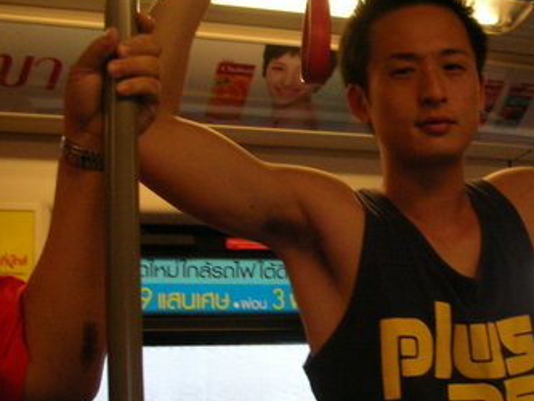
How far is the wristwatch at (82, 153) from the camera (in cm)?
123.0
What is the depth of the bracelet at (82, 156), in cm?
123.0
